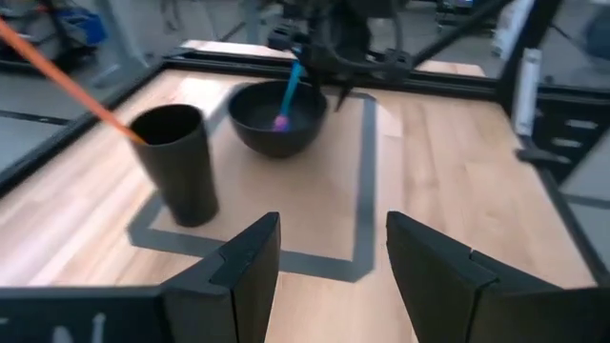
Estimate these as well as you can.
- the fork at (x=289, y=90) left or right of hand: Left
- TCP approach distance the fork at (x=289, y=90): 43 cm
